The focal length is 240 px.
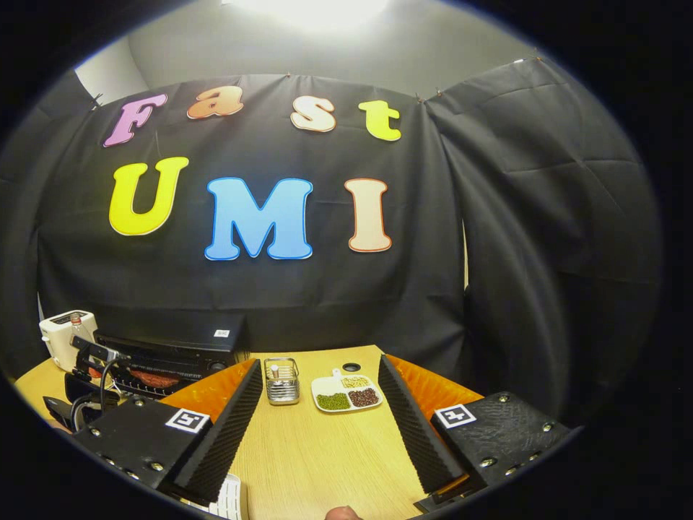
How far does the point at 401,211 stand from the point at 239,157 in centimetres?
59.8

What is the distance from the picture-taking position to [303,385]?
0.490m

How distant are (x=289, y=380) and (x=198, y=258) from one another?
48.6 cm

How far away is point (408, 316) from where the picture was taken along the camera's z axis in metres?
0.802

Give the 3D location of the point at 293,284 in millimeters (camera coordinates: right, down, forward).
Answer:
(-161, 84, 691)

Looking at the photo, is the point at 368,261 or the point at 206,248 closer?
the point at 206,248

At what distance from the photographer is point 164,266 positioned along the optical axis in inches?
22.29

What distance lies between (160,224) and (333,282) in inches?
23.88

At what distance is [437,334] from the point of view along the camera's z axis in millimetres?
795

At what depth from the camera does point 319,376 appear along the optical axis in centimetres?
54.0

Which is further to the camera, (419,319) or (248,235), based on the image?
(419,319)

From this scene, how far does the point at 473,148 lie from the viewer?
2.424ft

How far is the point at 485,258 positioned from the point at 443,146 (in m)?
0.562

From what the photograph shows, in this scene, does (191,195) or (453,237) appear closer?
(191,195)

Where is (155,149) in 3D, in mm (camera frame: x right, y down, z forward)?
(-667, -467, 532)

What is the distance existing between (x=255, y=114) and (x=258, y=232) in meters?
0.526

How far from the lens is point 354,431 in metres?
0.323

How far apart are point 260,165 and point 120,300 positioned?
726 mm

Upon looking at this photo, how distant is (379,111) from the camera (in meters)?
0.813

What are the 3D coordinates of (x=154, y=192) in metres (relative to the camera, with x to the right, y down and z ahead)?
(-0.624, -0.264, 0.542)

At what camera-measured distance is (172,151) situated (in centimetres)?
55.7
